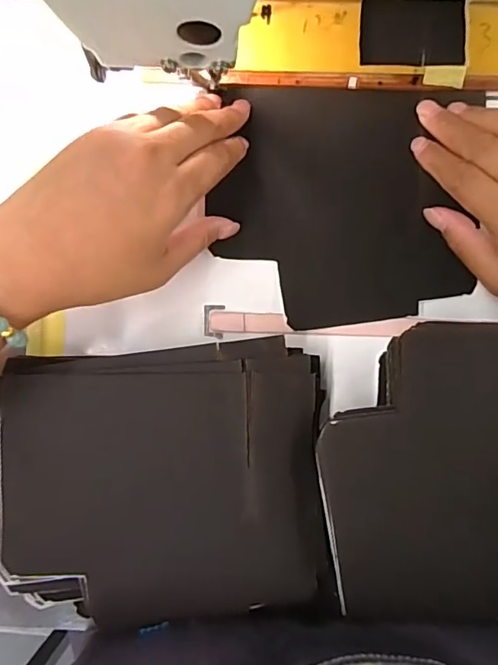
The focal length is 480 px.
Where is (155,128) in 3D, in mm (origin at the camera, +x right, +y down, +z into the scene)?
(-47, -104, 248)

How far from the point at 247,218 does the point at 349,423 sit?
0.140m

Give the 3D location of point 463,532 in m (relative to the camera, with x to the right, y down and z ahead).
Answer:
(0.116, 0.108, 0.258)

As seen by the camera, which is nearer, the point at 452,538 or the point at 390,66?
the point at 452,538

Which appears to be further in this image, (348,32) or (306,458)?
(348,32)

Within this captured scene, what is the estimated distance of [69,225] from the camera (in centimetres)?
23.1

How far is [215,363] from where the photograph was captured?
266 millimetres

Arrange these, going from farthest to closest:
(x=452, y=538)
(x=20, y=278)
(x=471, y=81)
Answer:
(x=471, y=81), (x=452, y=538), (x=20, y=278)

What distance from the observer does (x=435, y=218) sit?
0.292 meters

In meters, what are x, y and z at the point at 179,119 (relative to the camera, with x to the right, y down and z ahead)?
(-0.037, -0.113, 0.259)

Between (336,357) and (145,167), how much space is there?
0.522 feet

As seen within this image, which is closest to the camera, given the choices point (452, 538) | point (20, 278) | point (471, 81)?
point (20, 278)

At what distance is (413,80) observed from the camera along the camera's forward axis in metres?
0.299

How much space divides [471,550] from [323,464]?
9.2 centimetres

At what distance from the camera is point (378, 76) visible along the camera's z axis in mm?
300

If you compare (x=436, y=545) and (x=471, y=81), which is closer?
(x=436, y=545)

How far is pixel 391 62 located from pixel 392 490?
0.256 m

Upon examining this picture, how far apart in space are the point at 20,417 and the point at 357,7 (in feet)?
1.023

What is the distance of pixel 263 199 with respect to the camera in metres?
0.303

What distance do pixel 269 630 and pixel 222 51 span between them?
11.26 inches

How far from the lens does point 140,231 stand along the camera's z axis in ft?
0.784

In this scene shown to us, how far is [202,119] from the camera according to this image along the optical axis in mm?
263

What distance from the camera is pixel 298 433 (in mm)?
272
